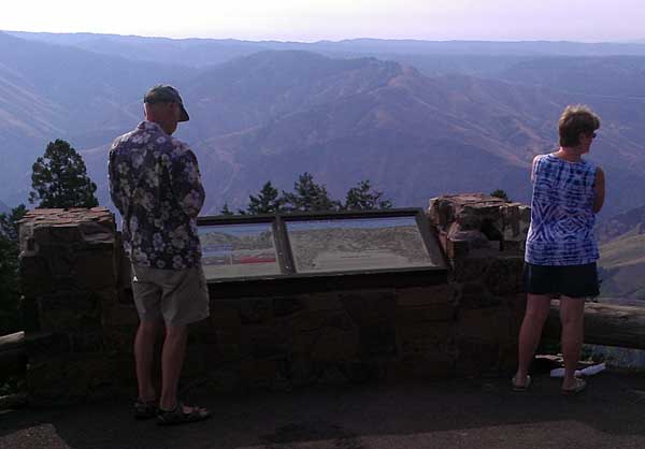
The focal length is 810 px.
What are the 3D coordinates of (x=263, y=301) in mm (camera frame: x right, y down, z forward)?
(-352, 462, 4867)

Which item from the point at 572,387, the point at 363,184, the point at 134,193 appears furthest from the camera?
the point at 363,184

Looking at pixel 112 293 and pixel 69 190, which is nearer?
pixel 112 293

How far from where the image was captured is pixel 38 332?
4660 mm

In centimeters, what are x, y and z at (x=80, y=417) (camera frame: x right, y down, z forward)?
(-134, 106, 446)

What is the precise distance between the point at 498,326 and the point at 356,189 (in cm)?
3240

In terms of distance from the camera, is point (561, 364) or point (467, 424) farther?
point (561, 364)

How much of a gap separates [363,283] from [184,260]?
1.37 metres

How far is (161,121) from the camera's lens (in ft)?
13.0

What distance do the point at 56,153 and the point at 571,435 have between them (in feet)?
91.2

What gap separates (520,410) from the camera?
4438mm

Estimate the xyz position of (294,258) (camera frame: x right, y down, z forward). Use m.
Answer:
(-0.18, 0.21, 5.03)

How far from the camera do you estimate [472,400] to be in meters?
4.67

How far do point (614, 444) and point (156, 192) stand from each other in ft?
8.31

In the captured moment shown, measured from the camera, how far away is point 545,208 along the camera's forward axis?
14.7 feet

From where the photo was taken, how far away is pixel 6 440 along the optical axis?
4113 mm

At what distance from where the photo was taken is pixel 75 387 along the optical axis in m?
4.68

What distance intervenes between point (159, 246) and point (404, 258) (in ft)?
5.71

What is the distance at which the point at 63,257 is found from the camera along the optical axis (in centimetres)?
459

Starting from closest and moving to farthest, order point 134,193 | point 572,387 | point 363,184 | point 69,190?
point 134,193
point 572,387
point 69,190
point 363,184

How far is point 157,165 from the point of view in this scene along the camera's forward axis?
12.8 feet

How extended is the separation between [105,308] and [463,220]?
226 cm
